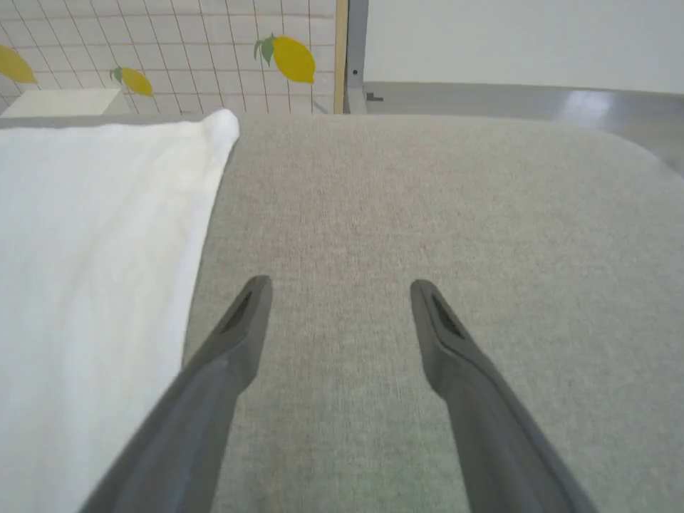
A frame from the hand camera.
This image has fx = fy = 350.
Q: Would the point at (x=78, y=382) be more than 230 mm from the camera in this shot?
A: No
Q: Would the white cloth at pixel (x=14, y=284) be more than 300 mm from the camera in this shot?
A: No
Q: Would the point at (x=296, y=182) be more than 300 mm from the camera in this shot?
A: No
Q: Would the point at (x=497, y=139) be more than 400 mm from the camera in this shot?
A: No
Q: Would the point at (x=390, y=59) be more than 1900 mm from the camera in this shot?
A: No
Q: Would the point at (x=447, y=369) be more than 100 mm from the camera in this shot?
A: No
